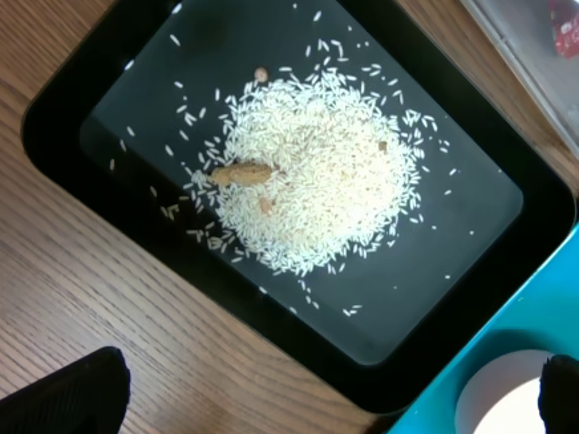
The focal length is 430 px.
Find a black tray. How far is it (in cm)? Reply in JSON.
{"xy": [377, 352], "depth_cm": 30.4}
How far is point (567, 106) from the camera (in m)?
0.278
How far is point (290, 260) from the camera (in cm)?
28.1
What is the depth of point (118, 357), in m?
0.094
